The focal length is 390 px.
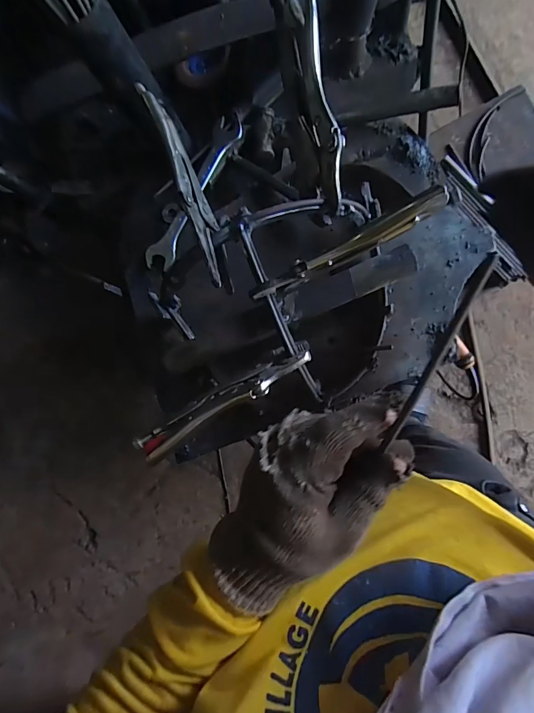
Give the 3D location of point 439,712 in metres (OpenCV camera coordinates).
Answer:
(0.071, 0.146, 0.160)

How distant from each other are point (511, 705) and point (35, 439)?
60.00 inches

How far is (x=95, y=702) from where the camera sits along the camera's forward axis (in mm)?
264

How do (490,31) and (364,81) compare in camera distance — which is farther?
(490,31)

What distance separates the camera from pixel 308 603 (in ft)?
0.873

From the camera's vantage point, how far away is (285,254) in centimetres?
47.9

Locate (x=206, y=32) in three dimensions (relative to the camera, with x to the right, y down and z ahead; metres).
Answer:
(-0.073, -0.389, 0.468)

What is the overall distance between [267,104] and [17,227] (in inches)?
46.41

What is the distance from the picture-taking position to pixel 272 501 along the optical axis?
0.743ft

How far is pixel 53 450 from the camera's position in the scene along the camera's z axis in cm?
138.2

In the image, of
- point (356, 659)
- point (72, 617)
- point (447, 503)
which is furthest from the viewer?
point (72, 617)

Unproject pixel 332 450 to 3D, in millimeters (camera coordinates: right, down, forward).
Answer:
(37, 54, 221)

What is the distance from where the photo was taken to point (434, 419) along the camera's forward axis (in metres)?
1.216

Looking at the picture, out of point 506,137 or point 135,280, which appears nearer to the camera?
point 135,280

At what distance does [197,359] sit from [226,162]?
0.853ft

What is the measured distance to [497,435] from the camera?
3.886 ft

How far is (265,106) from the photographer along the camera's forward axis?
19.27 inches

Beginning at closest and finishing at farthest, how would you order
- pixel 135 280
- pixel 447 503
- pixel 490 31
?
1. pixel 447 503
2. pixel 135 280
3. pixel 490 31

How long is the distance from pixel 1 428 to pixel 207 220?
5.238 feet

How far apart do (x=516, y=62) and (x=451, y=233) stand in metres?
1.247

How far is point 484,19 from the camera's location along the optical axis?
1250 mm

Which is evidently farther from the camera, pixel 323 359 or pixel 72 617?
pixel 72 617

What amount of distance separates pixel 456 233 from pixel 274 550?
0.382 m
